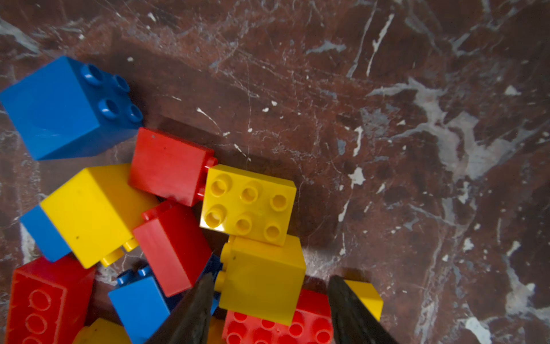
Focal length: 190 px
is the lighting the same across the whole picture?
no, it's fairly dim and gets darker toward the corners.
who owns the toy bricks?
can't tell from the photo
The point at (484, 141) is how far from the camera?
0.114 meters
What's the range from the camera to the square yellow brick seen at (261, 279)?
0.095 meters
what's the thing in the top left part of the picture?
it's a blue toy building brick with round studs on one side.
